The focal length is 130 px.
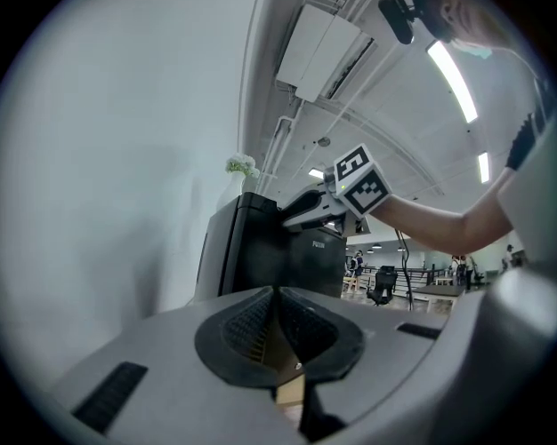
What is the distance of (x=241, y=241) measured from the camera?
226 mm

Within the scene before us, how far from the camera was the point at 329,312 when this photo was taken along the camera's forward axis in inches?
2.50

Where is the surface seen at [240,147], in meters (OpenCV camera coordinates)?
(-0.436, -0.867, 1.402)

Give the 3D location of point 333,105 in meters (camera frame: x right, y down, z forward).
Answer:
(0.841, -1.795, 1.574)

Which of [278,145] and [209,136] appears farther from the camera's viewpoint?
[278,145]

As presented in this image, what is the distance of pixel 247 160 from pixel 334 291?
23.53 inches

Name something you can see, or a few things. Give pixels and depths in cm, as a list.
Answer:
- fridge [260, 256]: 24.4 cm

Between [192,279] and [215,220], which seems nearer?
[215,220]

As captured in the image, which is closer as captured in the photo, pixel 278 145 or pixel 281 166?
pixel 278 145

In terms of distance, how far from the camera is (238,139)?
1.19 metres

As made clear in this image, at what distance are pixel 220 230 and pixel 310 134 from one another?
3.03 m

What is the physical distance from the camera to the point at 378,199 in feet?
0.56

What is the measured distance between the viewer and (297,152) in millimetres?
3122

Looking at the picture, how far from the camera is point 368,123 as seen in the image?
68.52 inches

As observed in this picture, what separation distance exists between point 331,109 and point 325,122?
0.39 meters

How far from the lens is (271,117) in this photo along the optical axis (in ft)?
7.09

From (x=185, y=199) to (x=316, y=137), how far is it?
9.753 ft

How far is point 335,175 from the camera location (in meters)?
0.20
